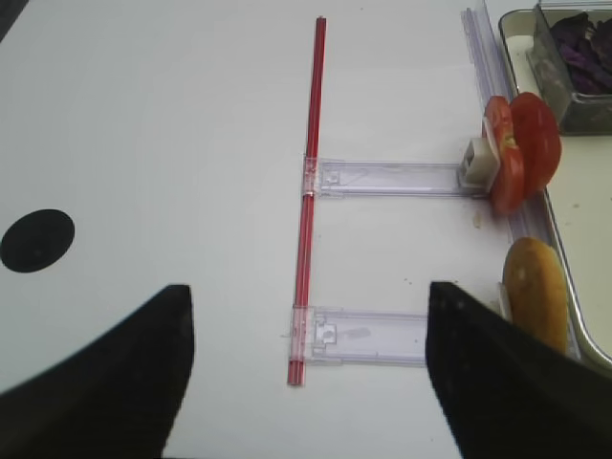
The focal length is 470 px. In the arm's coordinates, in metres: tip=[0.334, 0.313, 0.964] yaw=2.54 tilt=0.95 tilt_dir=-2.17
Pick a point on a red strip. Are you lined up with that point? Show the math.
Red strip: at (309, 192)
Where the gripper would land if it went straight down: (312, 433)
Gap right in the image ~ 0.001 m
Gap up in the image ~ 0.186 m
Image right, in the arm's axes = (cos(yaw), sin(yaw)) = (cos(2.54), sin(2.54)) = (-0.824, 0.566)
Image up, in the arm's axes = (-sin(yaw), cos(yaw)) = (-0.566, -0.824)
Move = gap right * image right + gap up * image up = 0.001 * (-0.824, 0.566) + 0.186 * (-0.566, -0.824) = (-0.106, -0.153) m
Goal = tip + move = (0.334, 0.313) + (-0.106, -0.153) = (0.228, 0.160) m
Distance to move = sqrt((-0.106)**2 + (-0.153)**2) = 0.186 m
Lined up (within 0.02 m)? 0.186 >= 0.02, so no
